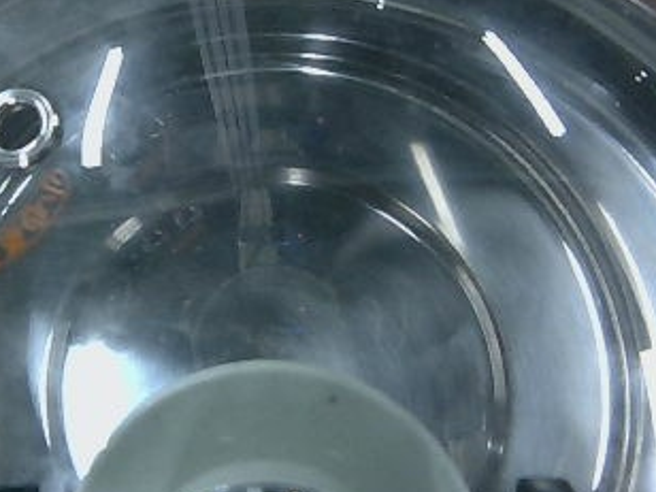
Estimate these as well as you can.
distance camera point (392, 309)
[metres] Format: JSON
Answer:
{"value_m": 0.252}
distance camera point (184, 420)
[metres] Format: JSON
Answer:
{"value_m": 0.159}
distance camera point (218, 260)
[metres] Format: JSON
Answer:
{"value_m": 0.247}
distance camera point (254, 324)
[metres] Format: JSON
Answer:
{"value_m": 0.253}
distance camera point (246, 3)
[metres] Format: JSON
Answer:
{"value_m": 0.208}
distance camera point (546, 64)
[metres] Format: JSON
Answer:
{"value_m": 0.211}
